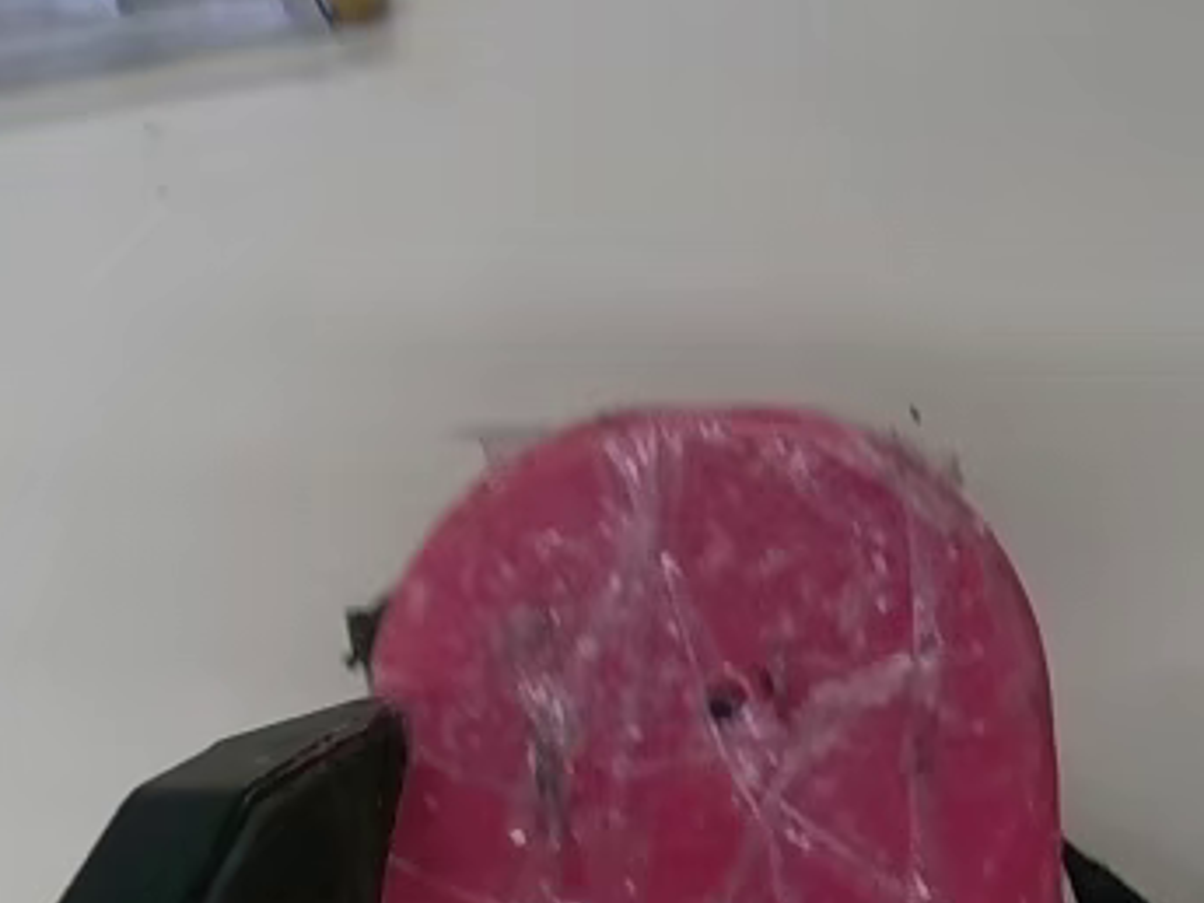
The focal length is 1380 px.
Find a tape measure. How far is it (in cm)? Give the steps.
Position in the image: (708, 747)
Edges: (412, 758), (1052, 726)
Apparent size = sqrt((1052 - 412)^2 + (758 - 726)^2) = 641 px
True size: about 4.8 cm
Depth = focal length * true size / apparent size = 1380 * 4.8 / 641 = 10.3 cm
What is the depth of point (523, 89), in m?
0.14
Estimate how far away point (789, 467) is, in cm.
10.5
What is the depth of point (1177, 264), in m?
0.14
